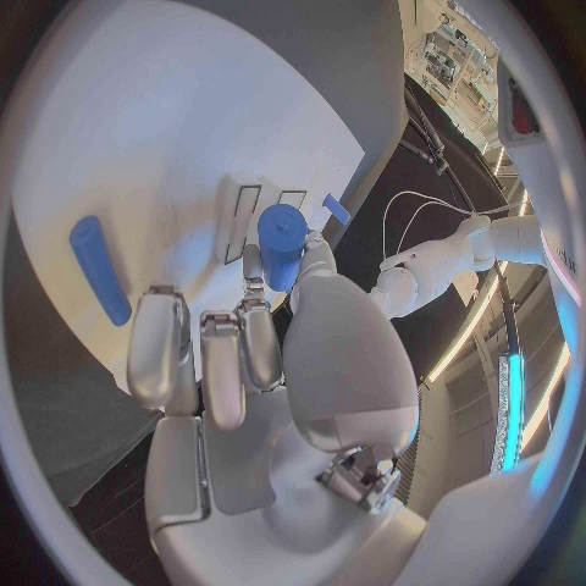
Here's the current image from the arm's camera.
Question: Length of the straight line joining the surface at (365, 203) and the surface at (222, 138)? I need it in mm. Roughly is fine. Number only.
Answer: 721

Question: Please compute the straight-line distance between the surface at (432, 333) and the surface at (409, 261). I need it in mm. Roughly is fine. Number only.
Answer: 944

Question: I need the depth offset of the surface at (432, 333) relative to the surface at (391, 266), please. I need it in mm. Roughly is fine. Number only.
Answer: 528

Question: Guess how far the surface at (309, 127) is from the lens. I need it in mm. Roughly is fine. Number only.
Answer: 107

Question: Where along the depth axis is the surface at (365, 203), counting from the camera? I need it in mm. Roughly is fine. Number only.
Answer: 632

Question: I'd like the distance from the camera to the surface at (222, 138). I need it in mm. Roughly is fine. Number only.
Answer: 67

Question: What distance is the surface at (409, 261) from the camera at? I need it in mm. Roughly is fine. Number only.
Answer: 285

